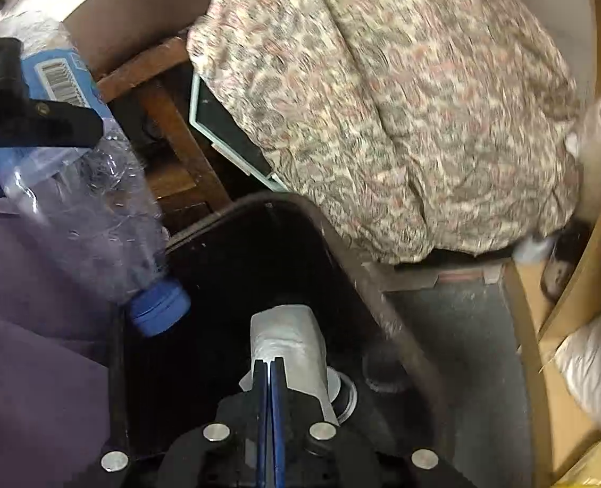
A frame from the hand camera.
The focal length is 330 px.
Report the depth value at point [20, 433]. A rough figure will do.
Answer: 106 millimetres
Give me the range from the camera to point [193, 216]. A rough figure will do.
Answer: 637 millimetres
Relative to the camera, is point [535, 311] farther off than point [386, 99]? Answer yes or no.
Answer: yes
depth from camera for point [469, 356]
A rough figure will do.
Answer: 637 millimetres
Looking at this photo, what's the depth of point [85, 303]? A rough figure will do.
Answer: 247 millimetres
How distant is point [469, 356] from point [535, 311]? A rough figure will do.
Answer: 189 millimetres
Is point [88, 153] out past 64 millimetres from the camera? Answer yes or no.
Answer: yes
